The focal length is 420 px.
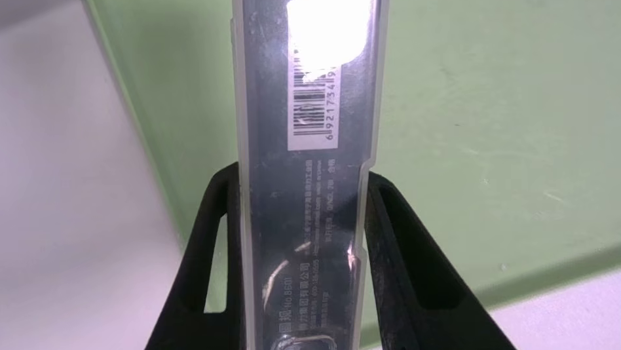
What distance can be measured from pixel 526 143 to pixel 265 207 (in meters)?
0.162

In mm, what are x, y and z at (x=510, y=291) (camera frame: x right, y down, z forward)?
(109, 64, 238)

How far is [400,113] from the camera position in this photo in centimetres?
22.7

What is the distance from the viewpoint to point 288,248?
0.140 meters

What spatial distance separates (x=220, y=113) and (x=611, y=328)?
0.245 meters

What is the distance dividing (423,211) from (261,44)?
0.146 metres

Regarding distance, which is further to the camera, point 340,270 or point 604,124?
point 604,124

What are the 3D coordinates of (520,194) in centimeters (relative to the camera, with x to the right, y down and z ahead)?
(11.0, 1.1, 23.4)

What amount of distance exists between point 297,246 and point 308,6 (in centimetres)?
7.3

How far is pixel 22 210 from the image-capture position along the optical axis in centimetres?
22.2

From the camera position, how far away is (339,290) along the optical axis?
149 millimetres

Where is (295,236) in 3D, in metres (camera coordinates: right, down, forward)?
(-0.005, 0.021, 0.140)

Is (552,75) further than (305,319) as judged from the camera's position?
Yes

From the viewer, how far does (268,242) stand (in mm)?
138

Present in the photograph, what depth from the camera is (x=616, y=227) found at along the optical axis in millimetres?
238

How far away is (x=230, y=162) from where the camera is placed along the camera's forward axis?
0.224 metres

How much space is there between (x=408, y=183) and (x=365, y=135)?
0.342ft

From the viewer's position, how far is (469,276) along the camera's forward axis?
0.776 feet

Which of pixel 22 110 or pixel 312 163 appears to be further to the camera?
pixel 22 110

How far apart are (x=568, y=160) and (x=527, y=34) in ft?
0.226

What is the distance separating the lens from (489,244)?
0.772ft
